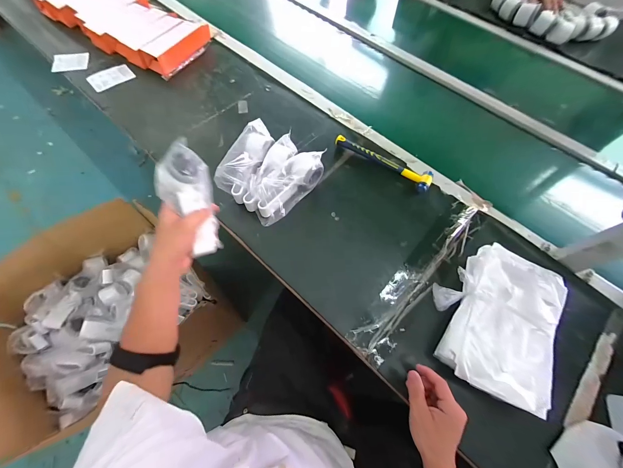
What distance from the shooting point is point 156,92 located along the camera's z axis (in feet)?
2.382

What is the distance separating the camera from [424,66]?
0.815 metres

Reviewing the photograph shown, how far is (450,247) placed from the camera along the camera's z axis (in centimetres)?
54.3

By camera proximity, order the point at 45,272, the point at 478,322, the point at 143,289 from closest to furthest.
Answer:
the point at 143,289, the point at 478,322, the point at 45,272

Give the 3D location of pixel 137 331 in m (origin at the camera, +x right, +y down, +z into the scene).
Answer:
(-0.238, 0.132, 0.359)

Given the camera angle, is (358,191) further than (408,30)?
No

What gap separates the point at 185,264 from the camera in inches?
16.13

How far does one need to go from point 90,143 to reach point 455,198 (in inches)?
82.24

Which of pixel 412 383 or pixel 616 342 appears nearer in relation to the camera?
pixel 412 383

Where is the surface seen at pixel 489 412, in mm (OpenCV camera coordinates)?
(297, 298, 439)

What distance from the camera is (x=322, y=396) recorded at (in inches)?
23.23

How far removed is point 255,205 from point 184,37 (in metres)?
0.597

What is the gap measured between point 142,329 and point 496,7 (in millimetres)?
1408

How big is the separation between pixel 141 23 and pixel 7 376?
1.001 meters

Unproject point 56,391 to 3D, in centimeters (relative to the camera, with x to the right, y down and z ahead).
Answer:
(-62.3, 38.3, 64.2)

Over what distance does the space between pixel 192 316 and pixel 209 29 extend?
93.5 cm

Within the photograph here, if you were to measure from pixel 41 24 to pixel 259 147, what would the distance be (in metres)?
0.852

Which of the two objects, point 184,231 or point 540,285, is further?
point 540,285

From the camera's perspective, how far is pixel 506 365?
0.405 metres

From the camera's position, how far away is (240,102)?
2.338 feet

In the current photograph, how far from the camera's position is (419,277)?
520 mm

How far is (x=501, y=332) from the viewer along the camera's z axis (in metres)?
0.420

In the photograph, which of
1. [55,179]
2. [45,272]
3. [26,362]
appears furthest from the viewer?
[55,179]
